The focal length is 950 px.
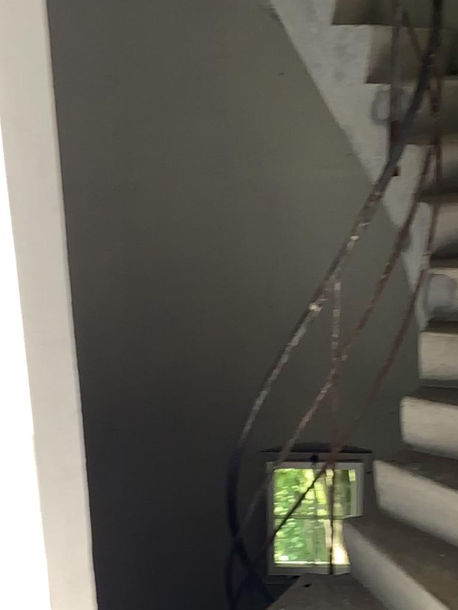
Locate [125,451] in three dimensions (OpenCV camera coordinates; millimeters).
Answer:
(-485, 685, 4421)

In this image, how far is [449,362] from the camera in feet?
9.90

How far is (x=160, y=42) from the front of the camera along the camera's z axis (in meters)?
4.12

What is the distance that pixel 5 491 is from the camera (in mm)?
1896

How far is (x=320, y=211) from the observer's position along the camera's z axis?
4.50 meters

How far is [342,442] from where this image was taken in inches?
183

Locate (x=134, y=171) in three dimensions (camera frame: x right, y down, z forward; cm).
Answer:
(-41, -58, 420)

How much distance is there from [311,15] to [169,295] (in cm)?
157

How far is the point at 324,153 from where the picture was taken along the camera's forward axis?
445 centimetres

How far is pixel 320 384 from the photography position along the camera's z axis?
4.64m

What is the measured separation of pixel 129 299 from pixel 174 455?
82 centimetres

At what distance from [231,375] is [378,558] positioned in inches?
73.1

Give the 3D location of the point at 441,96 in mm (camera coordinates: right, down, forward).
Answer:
(801, -788, 3597)

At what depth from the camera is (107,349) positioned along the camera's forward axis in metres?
4.30

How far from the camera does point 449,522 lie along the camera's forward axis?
9.03 feet
